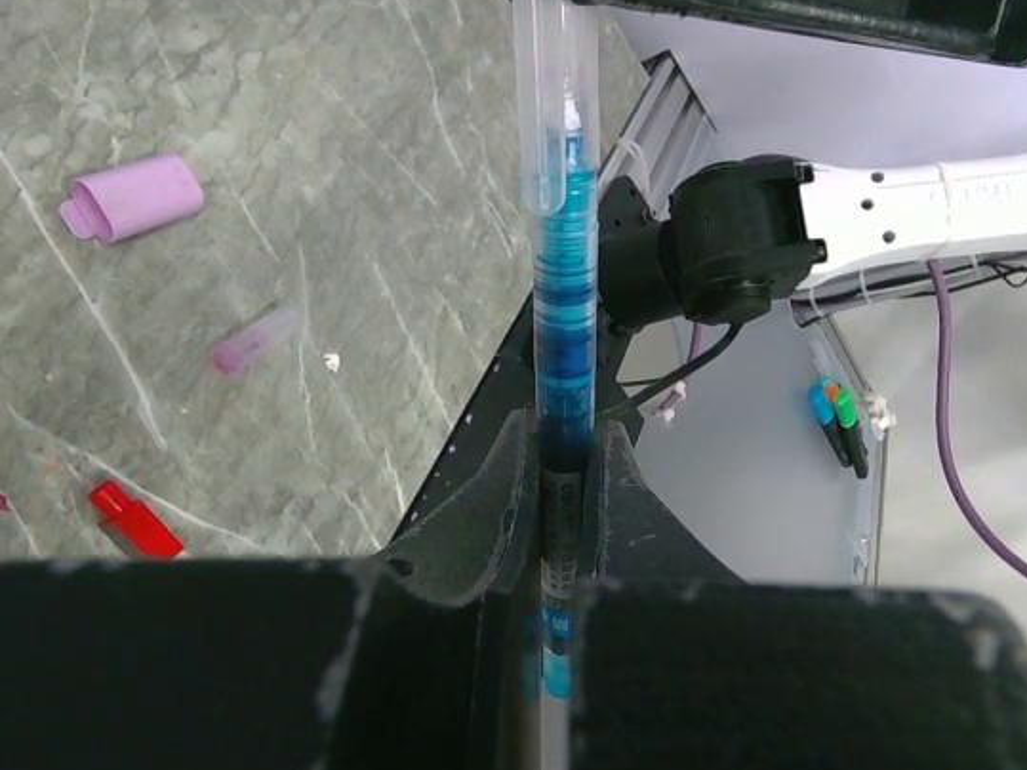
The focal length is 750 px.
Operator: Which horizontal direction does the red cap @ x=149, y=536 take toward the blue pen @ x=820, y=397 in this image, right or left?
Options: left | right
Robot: right
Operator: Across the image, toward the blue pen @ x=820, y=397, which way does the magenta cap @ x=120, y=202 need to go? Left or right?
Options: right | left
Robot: right
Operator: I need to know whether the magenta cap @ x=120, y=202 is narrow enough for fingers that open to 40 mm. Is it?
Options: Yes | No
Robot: Yes
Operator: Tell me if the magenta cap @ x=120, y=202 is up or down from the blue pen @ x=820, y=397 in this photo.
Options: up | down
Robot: up
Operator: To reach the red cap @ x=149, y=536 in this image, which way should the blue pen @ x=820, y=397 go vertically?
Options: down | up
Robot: down
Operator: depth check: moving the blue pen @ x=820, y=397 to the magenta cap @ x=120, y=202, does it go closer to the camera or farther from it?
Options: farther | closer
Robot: closer
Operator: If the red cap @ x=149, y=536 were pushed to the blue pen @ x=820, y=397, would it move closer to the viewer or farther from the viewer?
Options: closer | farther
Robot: farther
